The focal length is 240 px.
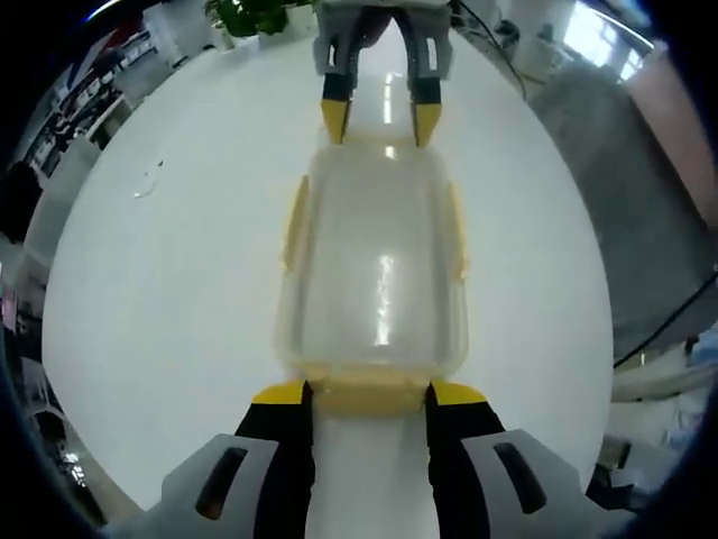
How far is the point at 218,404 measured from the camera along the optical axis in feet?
0.431

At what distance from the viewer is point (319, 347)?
0.444 feet

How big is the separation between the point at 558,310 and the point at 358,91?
340mm

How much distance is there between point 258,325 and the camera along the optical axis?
15.3 cm

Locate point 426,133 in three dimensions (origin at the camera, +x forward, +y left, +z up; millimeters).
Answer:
(164, -49, 109)

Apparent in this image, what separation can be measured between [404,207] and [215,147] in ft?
0.800

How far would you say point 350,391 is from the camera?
113 millimetres

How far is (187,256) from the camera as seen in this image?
17.3 centimetres

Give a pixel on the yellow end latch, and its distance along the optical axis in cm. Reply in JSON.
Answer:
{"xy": [370, 384], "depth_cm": 11.4}

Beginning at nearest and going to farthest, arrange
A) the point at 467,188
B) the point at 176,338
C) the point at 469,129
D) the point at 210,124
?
the point at 176,338, the point at 467,188, the point at 469,129, the point at 210,124

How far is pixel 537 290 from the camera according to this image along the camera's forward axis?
0.160 meters

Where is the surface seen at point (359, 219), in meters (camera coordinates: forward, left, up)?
(0.169, 0.004, 0.036)

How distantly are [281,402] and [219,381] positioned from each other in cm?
9.7

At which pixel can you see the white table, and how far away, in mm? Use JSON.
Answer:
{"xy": [168, 281], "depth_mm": 165}

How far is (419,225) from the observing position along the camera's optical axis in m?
0.166

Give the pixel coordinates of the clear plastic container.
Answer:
(376, 270)

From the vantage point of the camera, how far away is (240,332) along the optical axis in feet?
0.495

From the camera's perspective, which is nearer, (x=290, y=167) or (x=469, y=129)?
(x=290, y=167)

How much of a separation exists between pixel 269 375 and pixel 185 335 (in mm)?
85

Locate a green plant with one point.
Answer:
(252,15)

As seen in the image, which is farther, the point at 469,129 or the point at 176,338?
the point at 469,129
